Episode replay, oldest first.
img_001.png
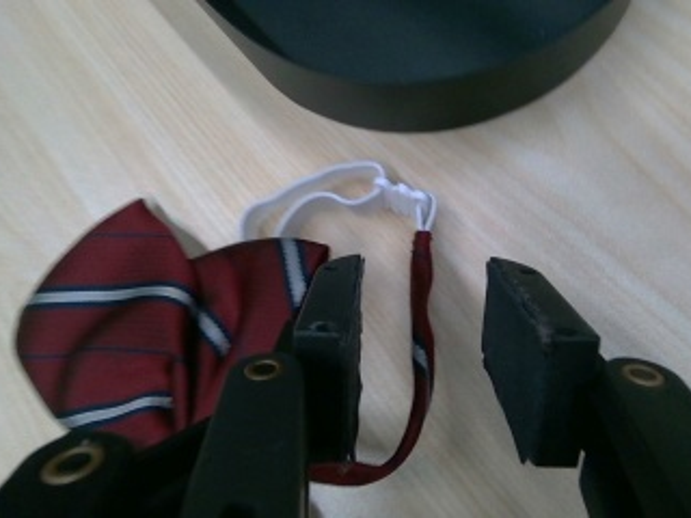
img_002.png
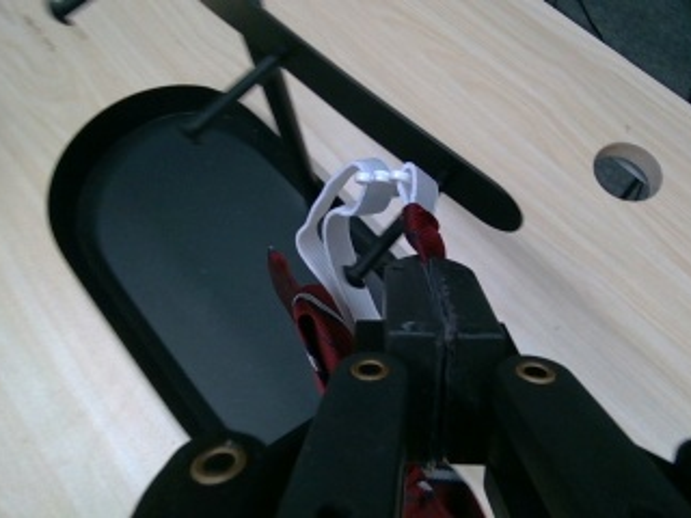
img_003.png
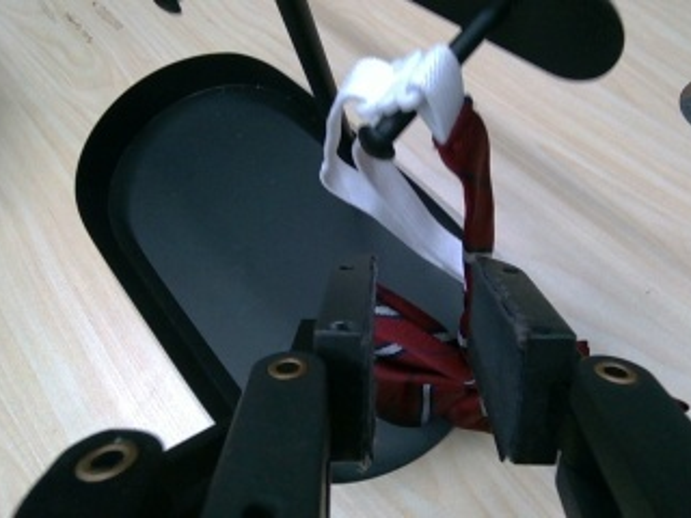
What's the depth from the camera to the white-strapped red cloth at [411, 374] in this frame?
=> around 0.178 m
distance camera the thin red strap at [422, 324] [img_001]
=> around 0.131 m
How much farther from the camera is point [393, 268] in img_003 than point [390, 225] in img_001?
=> 0.115 m
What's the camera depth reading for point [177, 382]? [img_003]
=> around 0.269 m
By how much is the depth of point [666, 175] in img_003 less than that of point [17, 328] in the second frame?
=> 0.067 m
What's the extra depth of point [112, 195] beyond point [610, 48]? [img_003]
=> around 0.247 m
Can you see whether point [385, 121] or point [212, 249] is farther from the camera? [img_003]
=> point [212, 249]
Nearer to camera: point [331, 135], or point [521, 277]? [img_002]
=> point [521, 277]
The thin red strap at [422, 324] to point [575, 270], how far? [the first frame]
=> around 0.049 m
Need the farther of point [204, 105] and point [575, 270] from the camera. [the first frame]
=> point [204, 105]
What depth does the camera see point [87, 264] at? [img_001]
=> around 0.155 m
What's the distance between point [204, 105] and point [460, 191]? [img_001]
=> around 0.098 m
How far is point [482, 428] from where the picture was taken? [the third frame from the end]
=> around 0.131 m
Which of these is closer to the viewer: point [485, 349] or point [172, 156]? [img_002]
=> point [485, 349]
